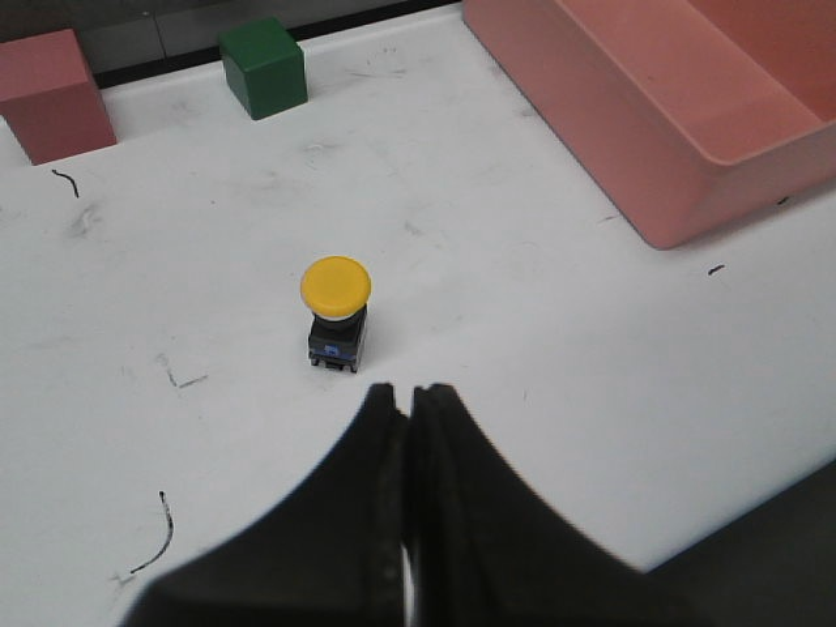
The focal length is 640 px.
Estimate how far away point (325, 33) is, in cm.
57.3
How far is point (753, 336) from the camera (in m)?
0.430
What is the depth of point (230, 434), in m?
0.372
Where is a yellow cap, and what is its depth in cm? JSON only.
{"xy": [335, 284], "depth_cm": 34.4}
